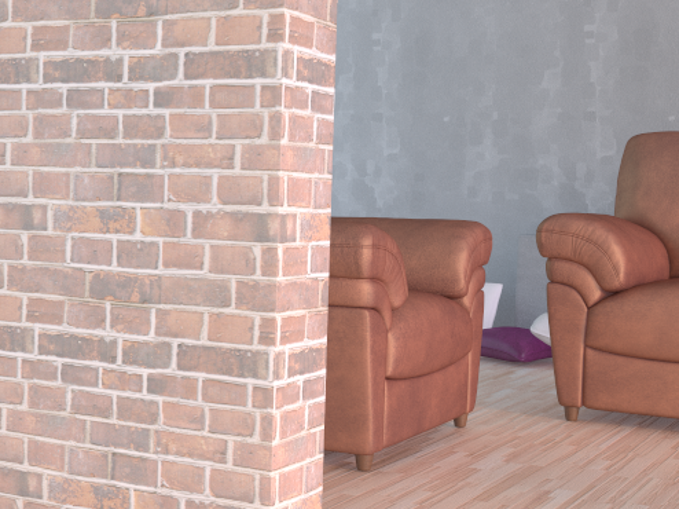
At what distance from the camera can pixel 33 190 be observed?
2343mm

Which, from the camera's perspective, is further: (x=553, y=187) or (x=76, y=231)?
(x=553, y=187)

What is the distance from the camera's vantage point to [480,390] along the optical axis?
444 centimetres

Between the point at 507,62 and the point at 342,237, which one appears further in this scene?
the point at 507,62

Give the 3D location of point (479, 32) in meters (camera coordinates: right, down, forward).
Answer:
(0.66, -1.04, 5.77)

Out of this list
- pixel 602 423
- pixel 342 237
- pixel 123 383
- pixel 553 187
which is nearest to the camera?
pixel 123 383

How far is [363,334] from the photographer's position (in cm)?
297

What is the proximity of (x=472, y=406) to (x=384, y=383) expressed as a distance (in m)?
0.70

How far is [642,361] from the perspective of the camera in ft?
12.3

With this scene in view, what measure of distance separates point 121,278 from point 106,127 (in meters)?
0.28

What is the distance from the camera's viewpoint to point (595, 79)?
5.54 metres

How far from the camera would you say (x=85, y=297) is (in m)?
2.29

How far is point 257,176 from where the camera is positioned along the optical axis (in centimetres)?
212

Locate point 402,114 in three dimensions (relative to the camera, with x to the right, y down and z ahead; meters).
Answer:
(0.30, -0.68, 5.96)

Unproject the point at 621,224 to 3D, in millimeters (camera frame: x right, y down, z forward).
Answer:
(937, -98, 4092)

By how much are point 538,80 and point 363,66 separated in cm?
89

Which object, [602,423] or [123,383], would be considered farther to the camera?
[602,423]

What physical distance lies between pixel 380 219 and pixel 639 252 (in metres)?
0.86

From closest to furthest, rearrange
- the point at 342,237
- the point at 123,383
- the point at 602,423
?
the point at 123,383, the point at 342,237, the point at 602,423

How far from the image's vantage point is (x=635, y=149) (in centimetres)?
454

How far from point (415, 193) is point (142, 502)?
3.84m

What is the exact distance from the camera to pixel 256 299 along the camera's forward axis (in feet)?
6.98

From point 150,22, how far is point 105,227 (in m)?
0.39
